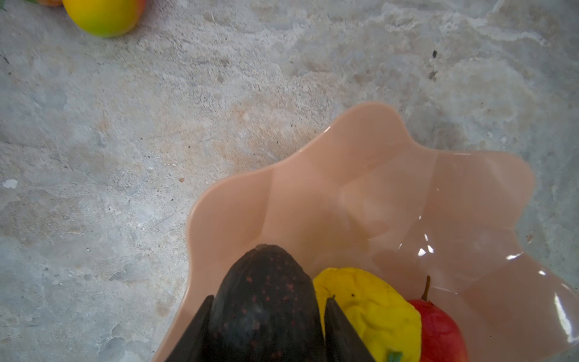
Query: Which object has the greater depth, the black speckled oval avocado @ 266,301 or the spot at pixel 331,232?
A. the black speckled oval avocado @ 266,301
B. the spot at pixel 331,232
Result: B
Query: camera to the spot at pixel 207,323 longer than camera to the spot at pixel 372,169?
A. Yes
B. No
Result: B
Query: At what distance from the camera does the glossy peach-pink scalloped bowl @ 360,194 appear?
A. 25.9 centimetres
B. 9.3 centimetres
C. 5.6 centimetres
D. 15.6 centimetres
Result: D
Query: Compute the depth of the spot at pixel 292,49 in camera coordinates.
A. 9.8 centimetres
B. 5.6 centimetres
C. 17.2 centimetres
Result: C
